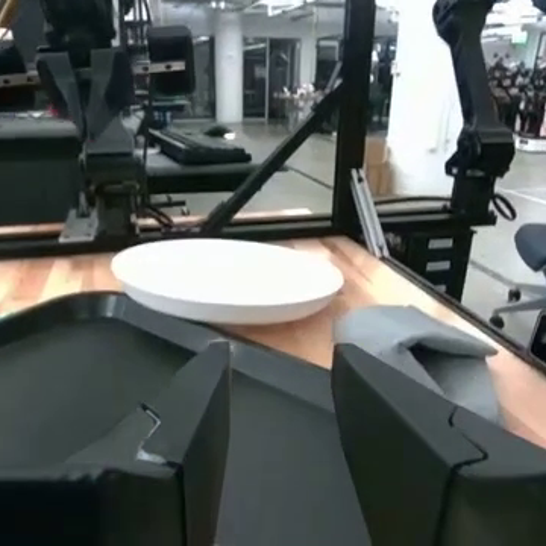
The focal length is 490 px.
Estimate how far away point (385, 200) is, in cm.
89.4
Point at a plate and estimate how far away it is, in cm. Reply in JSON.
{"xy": [222, 281], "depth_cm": 61.4}
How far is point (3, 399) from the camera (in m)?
0.404
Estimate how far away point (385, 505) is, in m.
0.077
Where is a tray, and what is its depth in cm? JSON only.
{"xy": [6, 396], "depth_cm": 40.8}
